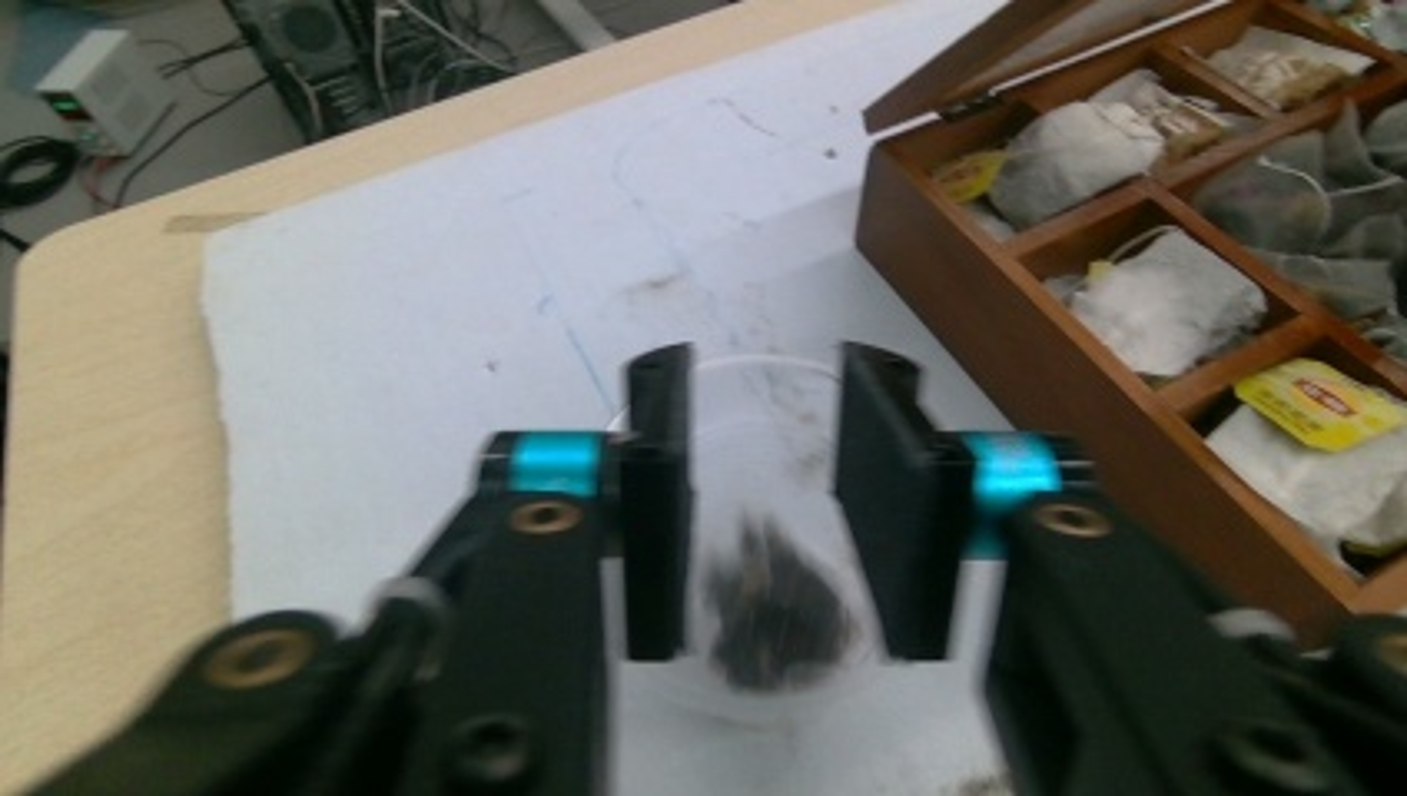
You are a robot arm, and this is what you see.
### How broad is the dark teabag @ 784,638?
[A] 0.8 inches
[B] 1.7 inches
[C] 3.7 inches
B

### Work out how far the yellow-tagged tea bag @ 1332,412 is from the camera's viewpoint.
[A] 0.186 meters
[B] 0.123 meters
A

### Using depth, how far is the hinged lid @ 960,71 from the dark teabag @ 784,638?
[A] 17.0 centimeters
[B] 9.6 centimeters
A

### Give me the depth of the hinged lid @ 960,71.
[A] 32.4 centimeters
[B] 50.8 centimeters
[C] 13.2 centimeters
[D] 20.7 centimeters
D

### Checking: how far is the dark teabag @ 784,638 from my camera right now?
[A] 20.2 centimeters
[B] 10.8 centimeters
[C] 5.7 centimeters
A

